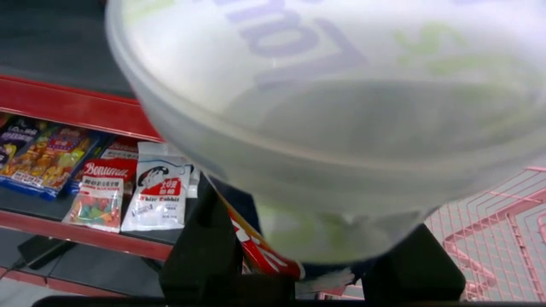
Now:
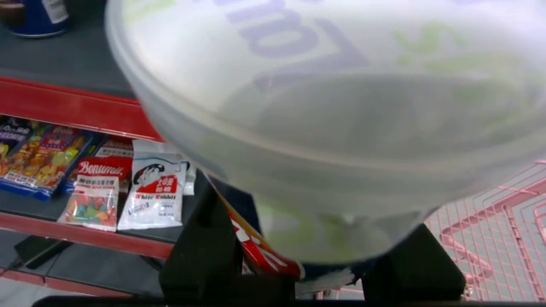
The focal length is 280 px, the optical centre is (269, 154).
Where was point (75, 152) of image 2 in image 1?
[81, 153]
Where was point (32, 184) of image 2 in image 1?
[39, 184]
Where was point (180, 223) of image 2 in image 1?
[183, 226]
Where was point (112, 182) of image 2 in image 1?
[116, 183]
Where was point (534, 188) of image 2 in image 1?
[537, 196]
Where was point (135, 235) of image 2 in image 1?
[137, 237]
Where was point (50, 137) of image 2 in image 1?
[57, 139]
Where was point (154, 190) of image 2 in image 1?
[158, 192]
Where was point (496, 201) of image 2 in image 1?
[500, 209]
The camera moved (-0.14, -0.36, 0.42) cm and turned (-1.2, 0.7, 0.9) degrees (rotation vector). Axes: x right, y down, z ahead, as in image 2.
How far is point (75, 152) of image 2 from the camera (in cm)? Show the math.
Match in image 1: (81, 153)
Lens distortion: small
Without the rotation = (81, 153) rotated by (1.2, -0.7, -0.9) degrees = (76, 150)
Disparity in y = 150 - 152 = -2 px, too small to triangulate
Depth ~ 68.2 cm
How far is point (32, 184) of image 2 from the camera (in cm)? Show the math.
Match in image 1: (39, 184)
Lens distortion: small
Without the rotation = (39, 184) rotated by (1.2, -0.7, -0.9) degrees = (34, 182)
Disparity in x = 34 - 32 = 2 px, too small to triangulate
Depth ~ 62.2 cm
